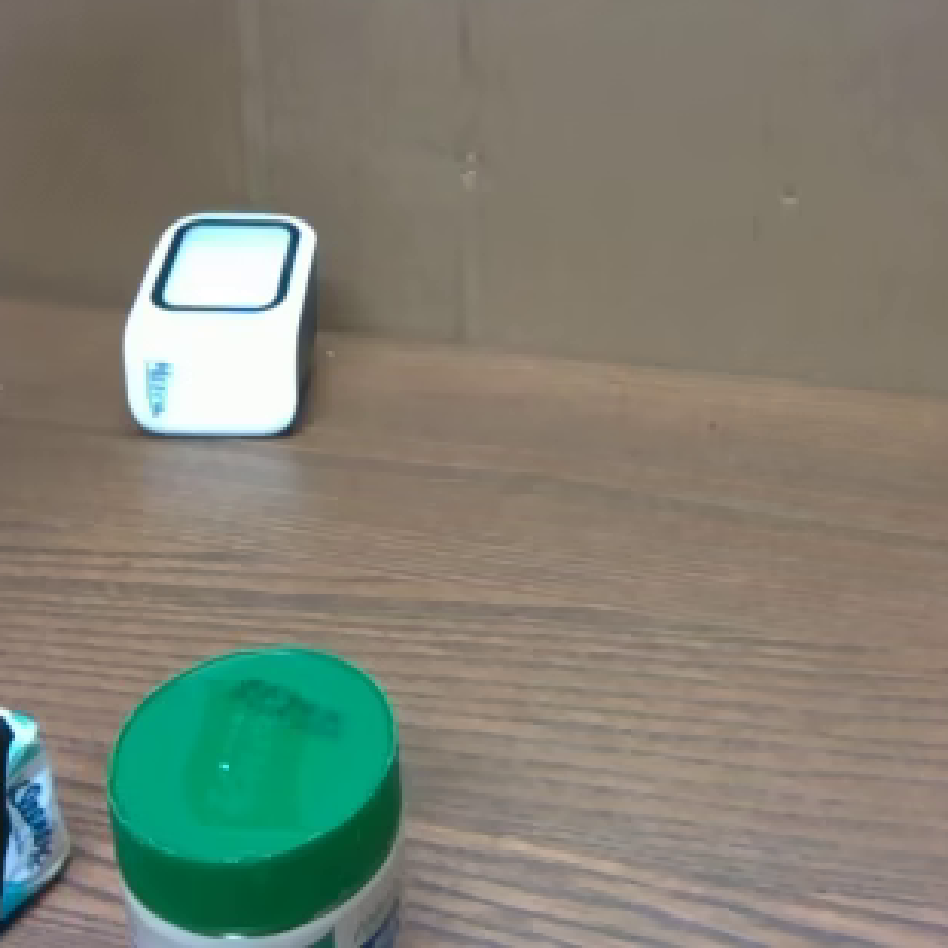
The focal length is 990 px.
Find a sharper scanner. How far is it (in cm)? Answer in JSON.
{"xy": [220, 324], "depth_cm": 51.2}
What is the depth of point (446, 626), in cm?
39.7
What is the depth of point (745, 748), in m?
0.343
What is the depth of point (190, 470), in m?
0.499
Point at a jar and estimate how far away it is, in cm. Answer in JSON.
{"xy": [257, 784], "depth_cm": 21.2}
